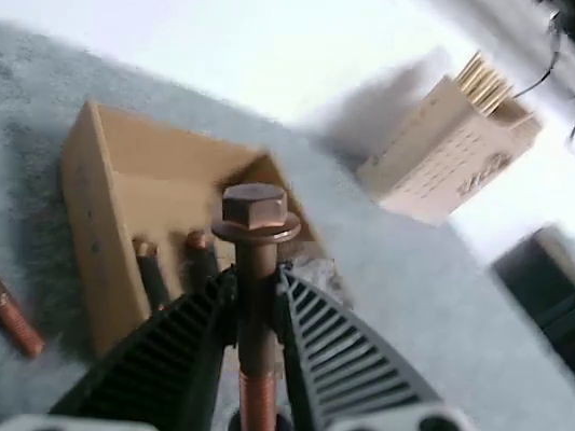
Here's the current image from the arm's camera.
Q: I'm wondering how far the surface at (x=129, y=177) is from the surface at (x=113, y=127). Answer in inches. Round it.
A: ~2 in.
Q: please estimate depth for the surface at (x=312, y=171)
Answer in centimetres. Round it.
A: ~58 cm.
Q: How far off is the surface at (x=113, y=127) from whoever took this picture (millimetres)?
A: ~313 mm.
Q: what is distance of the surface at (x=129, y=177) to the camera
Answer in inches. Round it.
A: ~14 in.
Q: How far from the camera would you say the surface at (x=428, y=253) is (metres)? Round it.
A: ~0.63 m.
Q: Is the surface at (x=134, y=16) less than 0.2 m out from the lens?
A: No.
